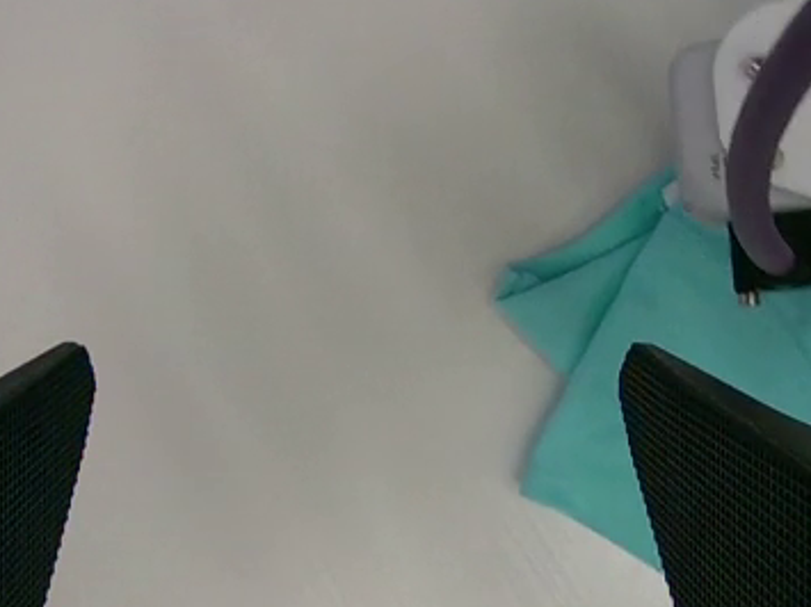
- the teal cloth @ 643,279 side relative to gripper (left/right): right
- the teal cloth @ 643,279 forward distance from tips along the approach axis: 164mm
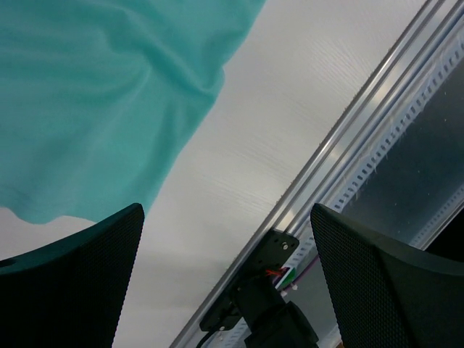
- the teal cloth @ 110,83 side relative to gripper (left/right): left
- the teal cloth @ 110,83 forward distance from tips along the approach axis: 109mm
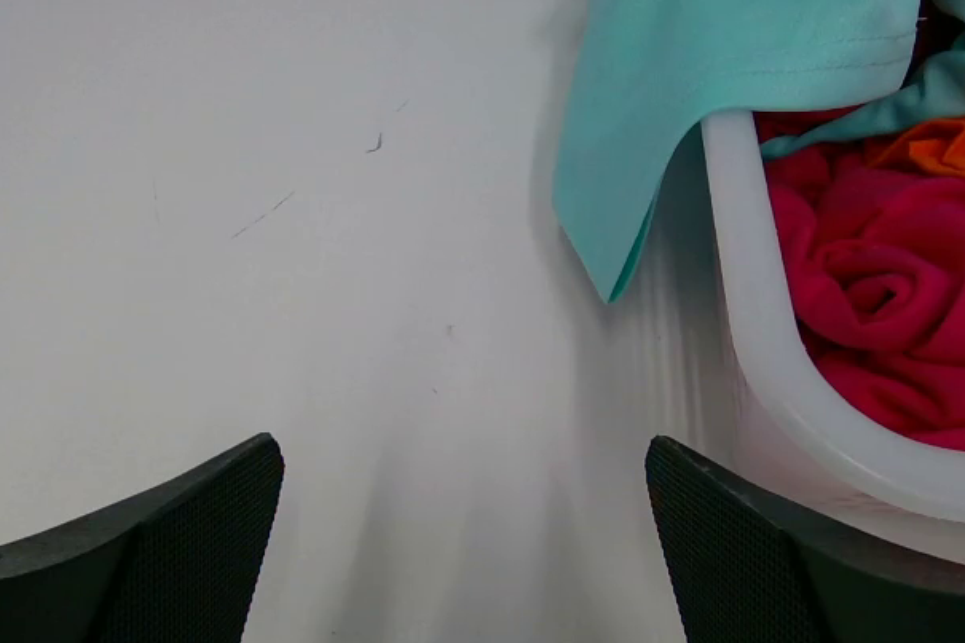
- the teal cloth @ 665,61 side relative to gripper (left/right): right
- the teal cloth @ 665,61 forward distance from tips along the approach axis: 99mm
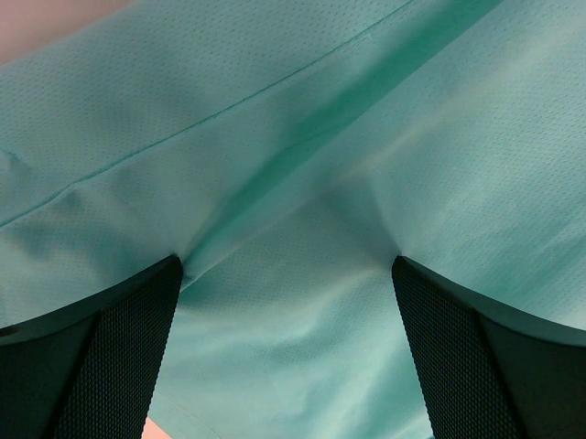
- the teal cloth @ 286,144 forward distance from tips along the approach axis: 16mm
